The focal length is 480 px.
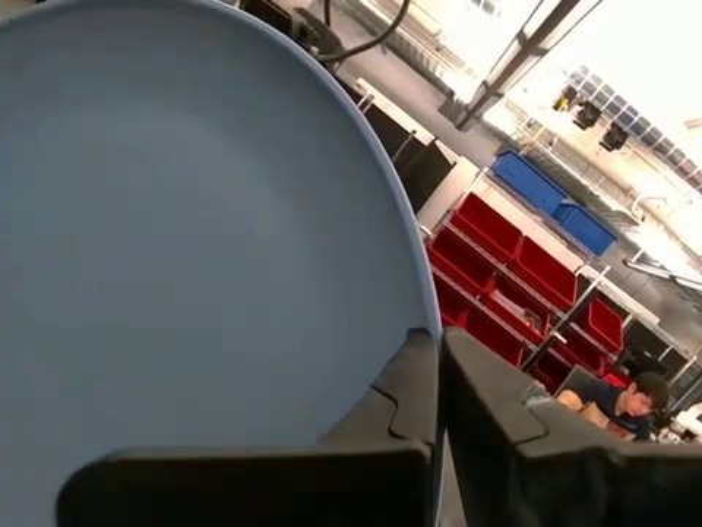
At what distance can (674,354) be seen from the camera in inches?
167.27

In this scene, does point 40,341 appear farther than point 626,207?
No

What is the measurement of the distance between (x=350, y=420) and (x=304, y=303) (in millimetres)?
77

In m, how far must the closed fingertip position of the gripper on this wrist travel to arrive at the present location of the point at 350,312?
0.033

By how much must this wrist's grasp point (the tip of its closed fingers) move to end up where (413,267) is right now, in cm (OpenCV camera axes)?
(-0.2, -1.8, 1.8)

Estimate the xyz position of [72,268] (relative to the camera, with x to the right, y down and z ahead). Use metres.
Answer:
(-0.087, 0.002, 0.154)

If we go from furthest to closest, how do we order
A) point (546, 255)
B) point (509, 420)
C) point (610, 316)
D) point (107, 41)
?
point (610, 316)
point (546, 255)
point (107, 41)
point (509, 420)

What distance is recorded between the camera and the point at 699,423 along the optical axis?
102.81 inches

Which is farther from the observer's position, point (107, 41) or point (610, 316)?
point (610, 316)

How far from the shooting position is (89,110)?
0.154 m

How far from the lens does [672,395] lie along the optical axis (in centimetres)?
249.4

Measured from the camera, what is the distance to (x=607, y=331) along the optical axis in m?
4.044

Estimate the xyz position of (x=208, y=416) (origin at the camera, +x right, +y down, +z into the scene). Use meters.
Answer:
(-0.042, 0.046, 0.143)

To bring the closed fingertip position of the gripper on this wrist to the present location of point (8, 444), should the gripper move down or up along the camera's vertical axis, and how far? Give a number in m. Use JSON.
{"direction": "down", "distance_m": 0.036}

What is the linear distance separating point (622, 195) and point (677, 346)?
1620 millimetres

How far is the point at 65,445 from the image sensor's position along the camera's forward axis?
150 millimetres

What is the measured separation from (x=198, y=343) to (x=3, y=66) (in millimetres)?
105

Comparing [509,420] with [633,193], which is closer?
[509,420]

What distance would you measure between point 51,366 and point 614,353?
4593 millimetres

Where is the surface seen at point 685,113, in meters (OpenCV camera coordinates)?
(2.672, -1.200, 3.506)

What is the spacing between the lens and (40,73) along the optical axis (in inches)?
6.05

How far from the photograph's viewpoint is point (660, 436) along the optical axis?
263.3cm

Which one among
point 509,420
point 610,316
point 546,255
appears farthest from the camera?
point 610,316

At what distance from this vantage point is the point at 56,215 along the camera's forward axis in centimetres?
15.5

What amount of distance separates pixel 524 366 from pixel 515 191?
1.364 metres

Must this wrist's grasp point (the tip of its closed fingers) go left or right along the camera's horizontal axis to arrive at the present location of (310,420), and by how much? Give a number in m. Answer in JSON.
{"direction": "left", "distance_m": 0.030}

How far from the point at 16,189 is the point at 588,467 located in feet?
0.579
